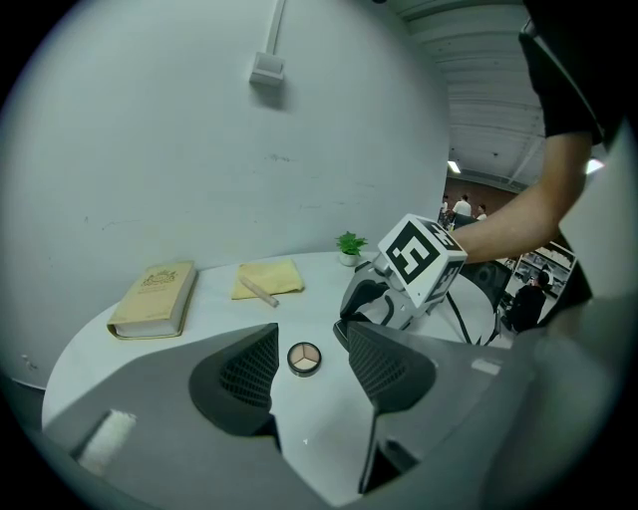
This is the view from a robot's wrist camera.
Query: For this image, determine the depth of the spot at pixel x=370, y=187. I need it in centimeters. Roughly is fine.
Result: 67 cm
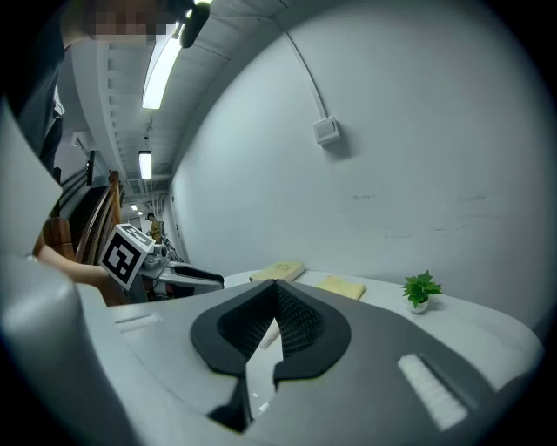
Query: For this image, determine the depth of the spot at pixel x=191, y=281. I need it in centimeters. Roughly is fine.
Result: 16 cm
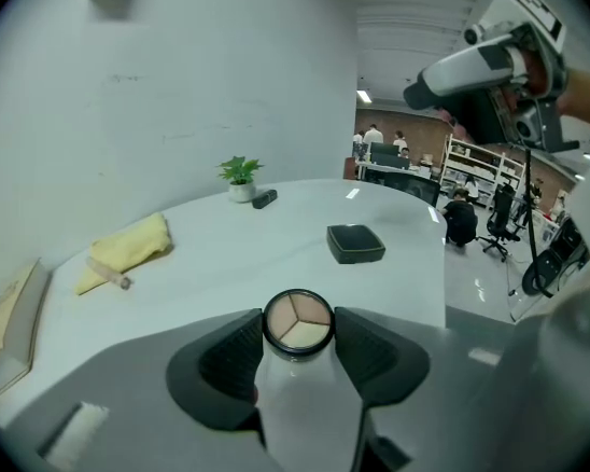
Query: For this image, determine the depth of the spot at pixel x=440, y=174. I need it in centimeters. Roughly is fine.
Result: 348 cm
